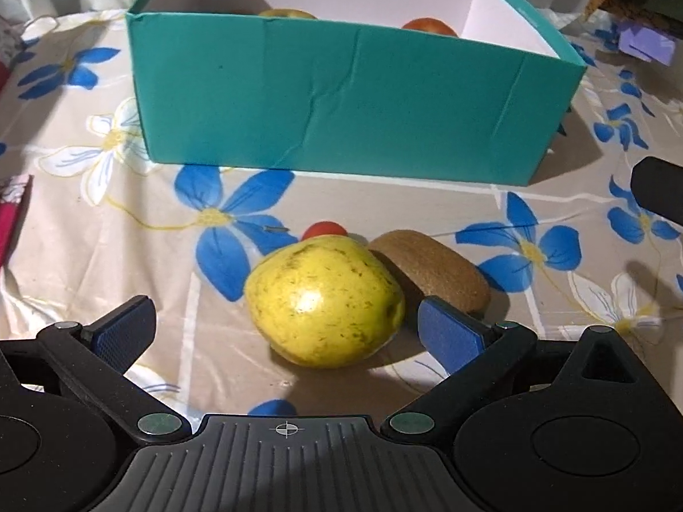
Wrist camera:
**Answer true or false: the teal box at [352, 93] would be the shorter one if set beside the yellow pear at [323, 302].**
false

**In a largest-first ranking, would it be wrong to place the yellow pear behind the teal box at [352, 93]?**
no

